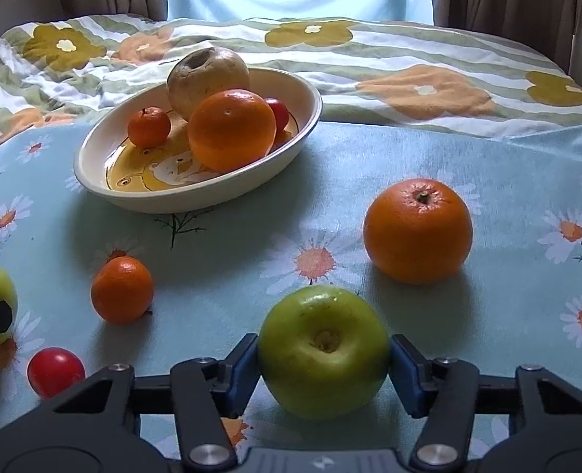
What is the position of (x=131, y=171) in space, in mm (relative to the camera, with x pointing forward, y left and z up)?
(291, 129, 52)

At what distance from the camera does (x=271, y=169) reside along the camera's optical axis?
0.805 ft

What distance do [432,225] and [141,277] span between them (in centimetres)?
14.6

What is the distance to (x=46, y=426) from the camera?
5.7 centimetres

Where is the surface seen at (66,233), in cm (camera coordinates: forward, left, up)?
(25.7, 17.0, 0.4)

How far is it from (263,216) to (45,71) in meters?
1.190

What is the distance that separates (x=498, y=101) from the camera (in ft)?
2.249

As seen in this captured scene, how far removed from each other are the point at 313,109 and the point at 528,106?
25.69 inches

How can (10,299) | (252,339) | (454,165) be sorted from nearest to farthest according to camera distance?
(252,339)
(10,299)
(454,165)

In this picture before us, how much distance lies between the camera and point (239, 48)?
0.988m

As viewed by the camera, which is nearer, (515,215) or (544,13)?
(515,215)

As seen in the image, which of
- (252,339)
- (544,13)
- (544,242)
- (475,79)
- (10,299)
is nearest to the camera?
(252,339)

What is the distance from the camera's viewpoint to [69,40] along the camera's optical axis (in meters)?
1.081

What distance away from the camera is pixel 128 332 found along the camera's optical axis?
193 mm

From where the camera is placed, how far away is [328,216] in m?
0.240

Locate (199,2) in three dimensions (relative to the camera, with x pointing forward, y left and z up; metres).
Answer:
(1.445, 0.419, 1.023)

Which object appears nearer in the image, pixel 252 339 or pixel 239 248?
pixel 252 339

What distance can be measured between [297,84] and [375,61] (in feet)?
2.141

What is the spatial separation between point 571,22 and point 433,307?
1373mm

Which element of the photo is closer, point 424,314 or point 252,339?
point 252,339

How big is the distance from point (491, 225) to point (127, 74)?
3.573ft

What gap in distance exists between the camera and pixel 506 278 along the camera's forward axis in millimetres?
192

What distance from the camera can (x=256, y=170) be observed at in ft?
0.741
